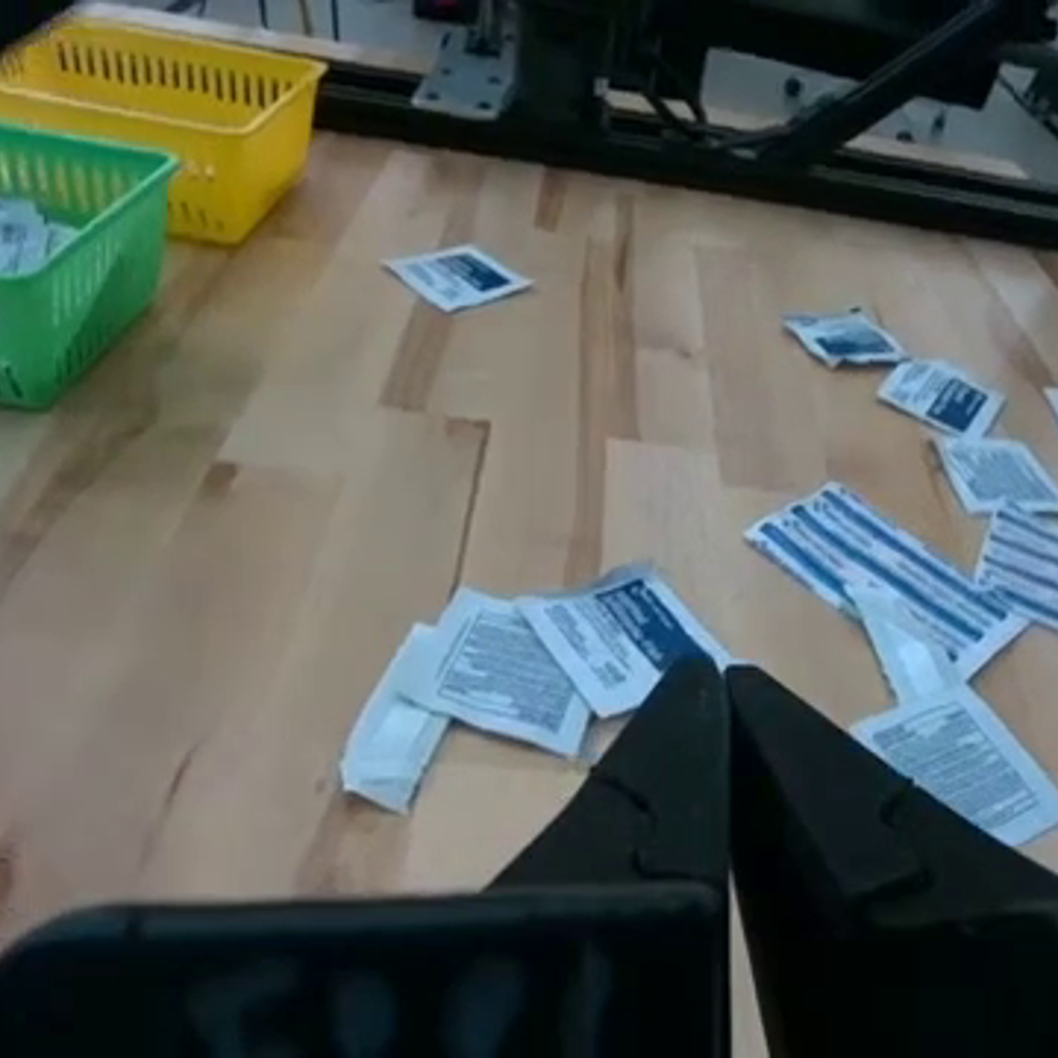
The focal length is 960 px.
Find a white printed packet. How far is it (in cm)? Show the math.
Position in the image: (927, 386)
Opposite edges: (893, 370), (992, 422)
Span in the image = √((992 - 893)² + (422 - 370)²) = 112 px
Physical span ≈ 5.0 cm
Depth = focal length · physical span / span in the image = 960 · 5.0 / 112 = 42.9 cm
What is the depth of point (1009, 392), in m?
0.452
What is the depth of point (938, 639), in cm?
30.7
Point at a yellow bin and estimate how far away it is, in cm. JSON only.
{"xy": [210, 101], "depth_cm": 48.2}
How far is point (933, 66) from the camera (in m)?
0.557
